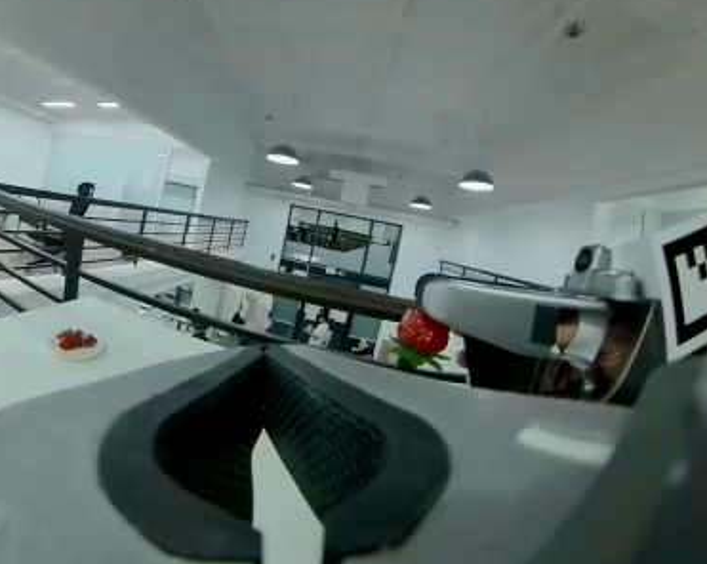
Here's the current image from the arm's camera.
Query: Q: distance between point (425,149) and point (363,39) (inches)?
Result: Somewhere around 124.5 in.
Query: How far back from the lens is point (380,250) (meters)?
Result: Looks like 8.941 m.
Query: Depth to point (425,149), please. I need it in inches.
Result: Maybe 224.6 in.
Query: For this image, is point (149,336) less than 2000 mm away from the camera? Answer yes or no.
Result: Yes
